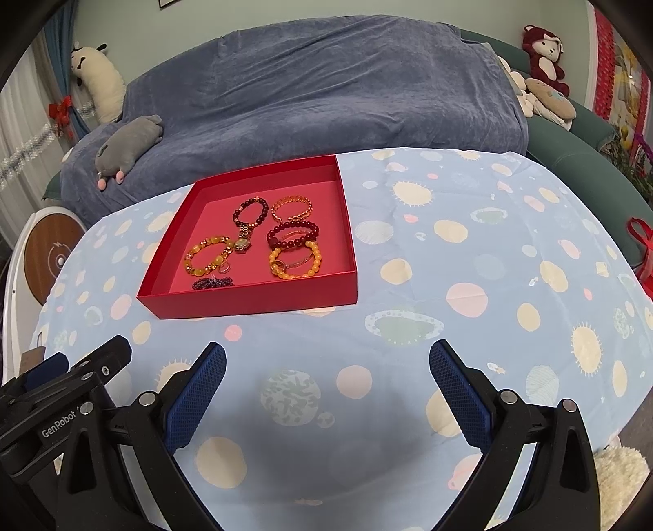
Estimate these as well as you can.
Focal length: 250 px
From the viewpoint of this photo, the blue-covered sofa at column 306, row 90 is 93 centimetres away.
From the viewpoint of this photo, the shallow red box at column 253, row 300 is 23 centimetres away.
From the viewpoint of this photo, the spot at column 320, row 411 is 19 centimetres away.
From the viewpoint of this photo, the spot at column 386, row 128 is 78 centimetres away.
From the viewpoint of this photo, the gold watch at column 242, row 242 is 31 centimetres away.
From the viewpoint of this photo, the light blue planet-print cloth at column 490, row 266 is 26 centimetres away.
